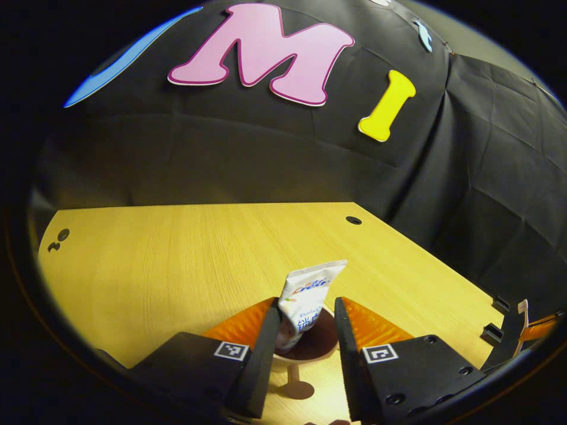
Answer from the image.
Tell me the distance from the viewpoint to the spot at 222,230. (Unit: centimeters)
38.8 centimeters or so.
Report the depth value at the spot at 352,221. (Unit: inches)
Estimated at 22.0 inches.
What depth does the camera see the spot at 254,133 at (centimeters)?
I'd estimate 37.1 centimeters.
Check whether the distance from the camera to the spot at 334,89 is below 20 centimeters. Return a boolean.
False
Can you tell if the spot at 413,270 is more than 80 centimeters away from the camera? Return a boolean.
False
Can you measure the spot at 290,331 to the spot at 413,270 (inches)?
16.3 inches or so.
